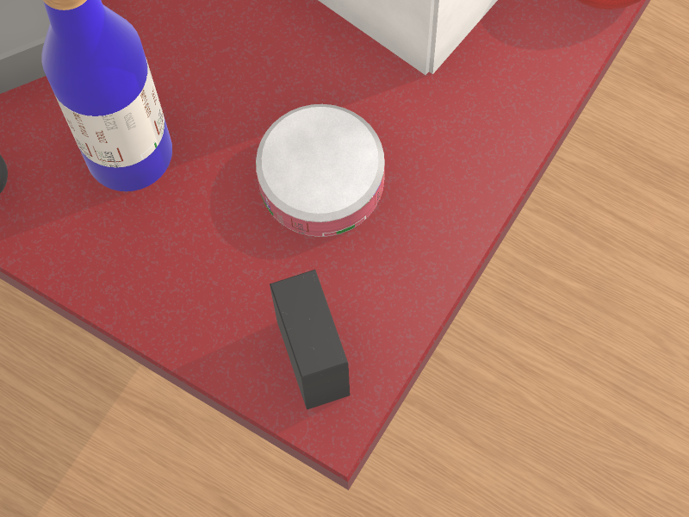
Give me the depth of the can at x=320, y=170.
=> 92.8 centimetres, roughly.
How much more distant from the viewpoint is the point at x=195, y=415 than the point at x=85, y=24?
=> 82.5 centimetres.
How far is the box at x=311, y=339 from where the picture was taken?
=> Approximately 84.5 centimetres.
dist the point at x=362, y=495 to the can at x=320, y=170?
=> That's roughly 72.4 centimetres.
Depth reading at the point at x=362, y=495?
=> About 157.6 centimetres.
